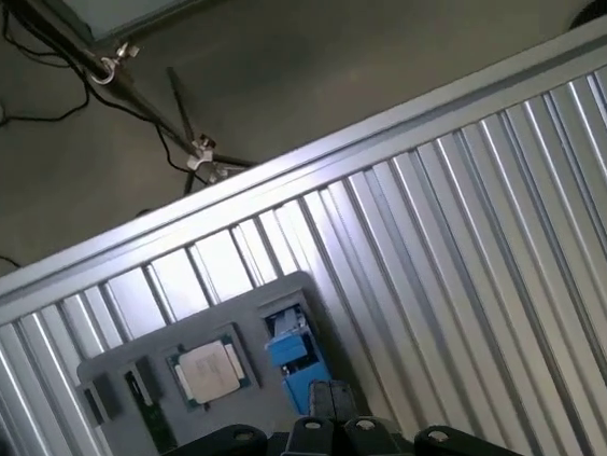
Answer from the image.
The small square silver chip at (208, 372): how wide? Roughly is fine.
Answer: Approximately 2 inches.
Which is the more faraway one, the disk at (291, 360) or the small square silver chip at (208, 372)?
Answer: The small square silver chip.
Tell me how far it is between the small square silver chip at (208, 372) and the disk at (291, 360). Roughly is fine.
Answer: Approximately 6 inches.
